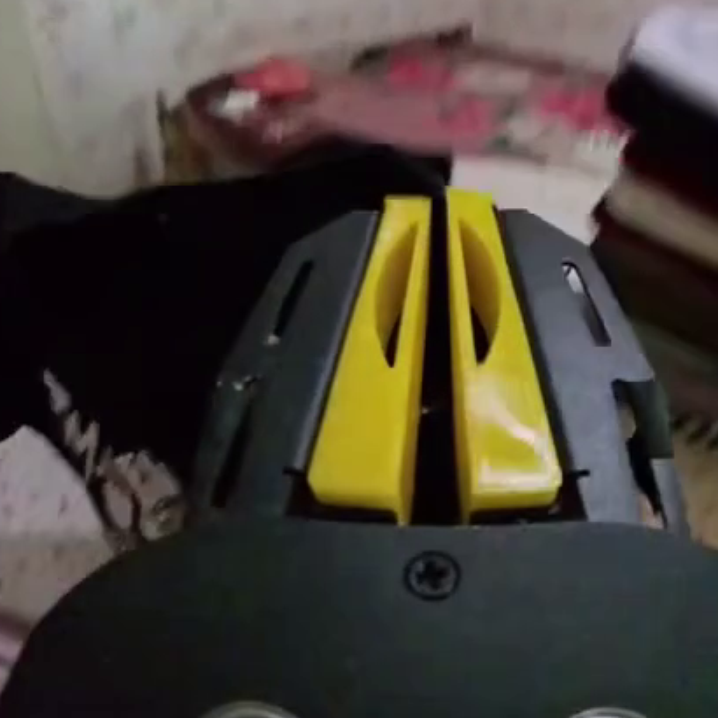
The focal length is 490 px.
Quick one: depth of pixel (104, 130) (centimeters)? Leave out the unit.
189.1
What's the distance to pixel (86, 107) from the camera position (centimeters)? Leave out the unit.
178.7
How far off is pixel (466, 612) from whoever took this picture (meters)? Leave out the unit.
0.053
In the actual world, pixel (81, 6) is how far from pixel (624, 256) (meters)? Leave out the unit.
2.210
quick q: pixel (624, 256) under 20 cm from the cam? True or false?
False
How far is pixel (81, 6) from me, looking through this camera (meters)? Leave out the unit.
1.503
